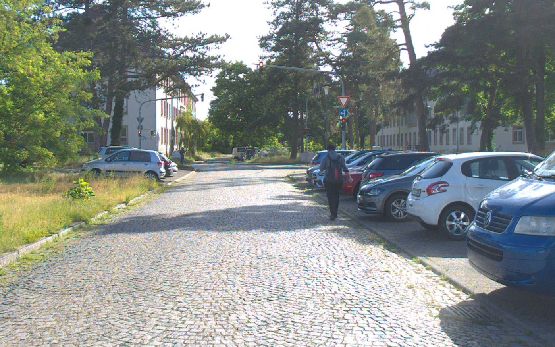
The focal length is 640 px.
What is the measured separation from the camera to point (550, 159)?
7.53 m

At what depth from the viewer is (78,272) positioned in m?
8.15

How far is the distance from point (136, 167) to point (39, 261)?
19.7 meters

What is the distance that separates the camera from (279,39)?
7410cm

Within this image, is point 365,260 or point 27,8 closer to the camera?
point 365,260

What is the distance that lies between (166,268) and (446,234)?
5682 millimetres

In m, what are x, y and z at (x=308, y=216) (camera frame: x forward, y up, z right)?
(15.12, -0.95, 0.72)

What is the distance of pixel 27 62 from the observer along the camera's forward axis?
26275mm

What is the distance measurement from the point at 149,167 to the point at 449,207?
63.1 feet

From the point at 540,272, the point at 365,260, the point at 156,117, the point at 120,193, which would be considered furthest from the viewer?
the point at 156,117

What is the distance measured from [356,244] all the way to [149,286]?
449cm

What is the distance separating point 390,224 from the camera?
45.9 feet

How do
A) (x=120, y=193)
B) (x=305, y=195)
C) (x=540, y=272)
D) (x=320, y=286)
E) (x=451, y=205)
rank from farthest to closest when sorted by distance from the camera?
(x=305, y=195) > (x=120, y=193) > (x=451, y=205) > (x=320, y=286) > (x=540, y=272)

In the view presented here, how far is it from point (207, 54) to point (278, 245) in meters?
40.5

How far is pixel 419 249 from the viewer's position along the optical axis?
34.2ft

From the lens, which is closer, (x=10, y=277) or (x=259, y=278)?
(x=259, y=278)

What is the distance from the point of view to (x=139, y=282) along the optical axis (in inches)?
292

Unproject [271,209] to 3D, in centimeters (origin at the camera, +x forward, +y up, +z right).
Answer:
(1661, -90, -16)

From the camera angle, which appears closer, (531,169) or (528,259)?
(528,259)

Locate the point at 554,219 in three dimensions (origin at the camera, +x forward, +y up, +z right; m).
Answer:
(6.18, -0.42, 2.62)

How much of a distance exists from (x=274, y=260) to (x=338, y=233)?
350cm

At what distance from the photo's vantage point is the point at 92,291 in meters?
7.14

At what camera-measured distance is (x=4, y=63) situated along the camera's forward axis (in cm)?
2643
